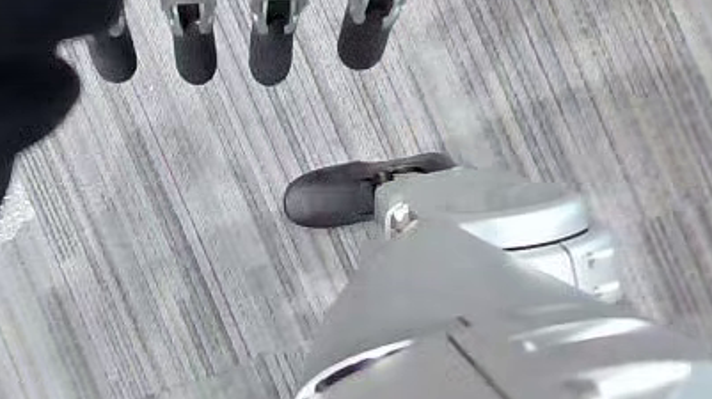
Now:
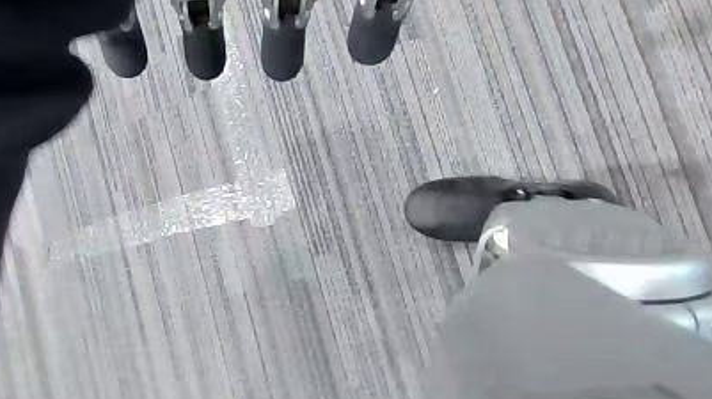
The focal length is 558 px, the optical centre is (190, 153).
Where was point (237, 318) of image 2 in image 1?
[5, 323]
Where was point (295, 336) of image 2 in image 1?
[64, 324]
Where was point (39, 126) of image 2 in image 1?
on the gripper
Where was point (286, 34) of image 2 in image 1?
on the gripper
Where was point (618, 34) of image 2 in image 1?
hidden
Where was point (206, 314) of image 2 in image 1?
out of view
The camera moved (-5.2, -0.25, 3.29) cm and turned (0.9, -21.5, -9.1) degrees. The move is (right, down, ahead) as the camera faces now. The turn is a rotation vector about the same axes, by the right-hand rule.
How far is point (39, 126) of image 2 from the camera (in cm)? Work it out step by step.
Match in image 1: it moves with the camera, so can't triangulate
Estimated depth ≈ 6.7 cm
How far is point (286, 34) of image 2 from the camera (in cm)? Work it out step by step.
Match in image 1: it moves with the camera, so can't triangulate
Estimated depth ≈ 17.7 cm
